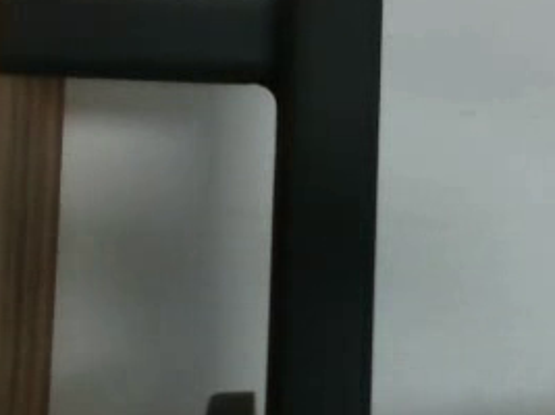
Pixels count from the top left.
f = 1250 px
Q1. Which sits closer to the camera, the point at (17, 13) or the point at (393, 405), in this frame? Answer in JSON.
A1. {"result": "point at (17, 13)"}

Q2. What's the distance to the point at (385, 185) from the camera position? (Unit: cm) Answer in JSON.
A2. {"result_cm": 24.2}

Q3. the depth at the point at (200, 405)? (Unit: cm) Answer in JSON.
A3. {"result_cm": 23.8}

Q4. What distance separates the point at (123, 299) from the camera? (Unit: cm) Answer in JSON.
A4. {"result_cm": 24.1}

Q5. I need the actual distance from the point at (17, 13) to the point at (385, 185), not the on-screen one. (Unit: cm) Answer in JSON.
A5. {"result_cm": 9.0}

